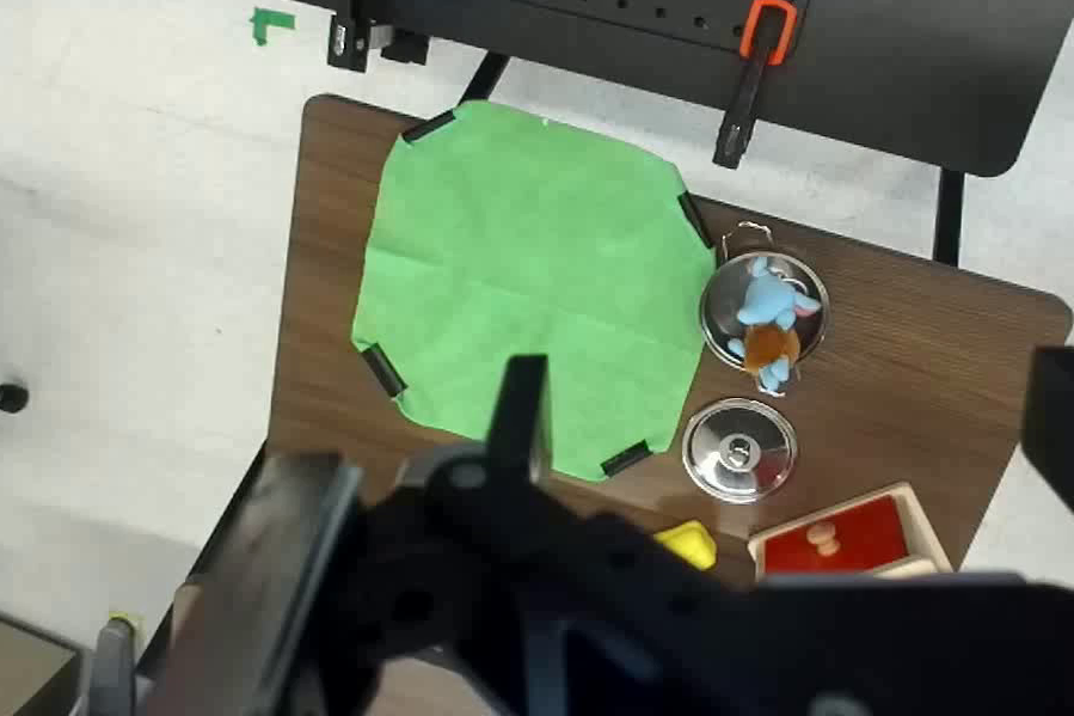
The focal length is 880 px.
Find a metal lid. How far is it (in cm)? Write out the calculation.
Location: (742, 442)
Edges: (682, 450), (796, 450)
Apparent size = 796 - 682 = 114 px
Real size ~ 9.7 cm
Depth = focal length * real size / apparent size = 880 * 9.7 / 114 = 74.9 cm
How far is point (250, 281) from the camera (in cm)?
156.3
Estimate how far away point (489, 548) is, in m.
0.10
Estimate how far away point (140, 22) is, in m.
1.40
